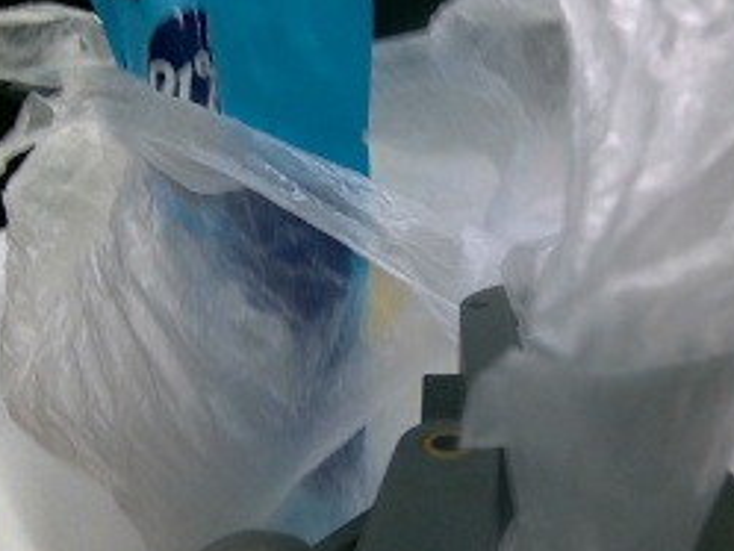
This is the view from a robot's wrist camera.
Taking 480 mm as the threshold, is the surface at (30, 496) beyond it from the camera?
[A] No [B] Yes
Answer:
A
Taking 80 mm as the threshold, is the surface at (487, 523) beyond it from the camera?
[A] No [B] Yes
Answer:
A
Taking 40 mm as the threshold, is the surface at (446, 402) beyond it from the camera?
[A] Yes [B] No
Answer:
A
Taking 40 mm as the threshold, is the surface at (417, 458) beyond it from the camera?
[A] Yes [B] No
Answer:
A
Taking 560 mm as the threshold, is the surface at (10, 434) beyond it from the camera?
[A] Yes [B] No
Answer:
B
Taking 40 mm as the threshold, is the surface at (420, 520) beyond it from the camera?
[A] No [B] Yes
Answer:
B
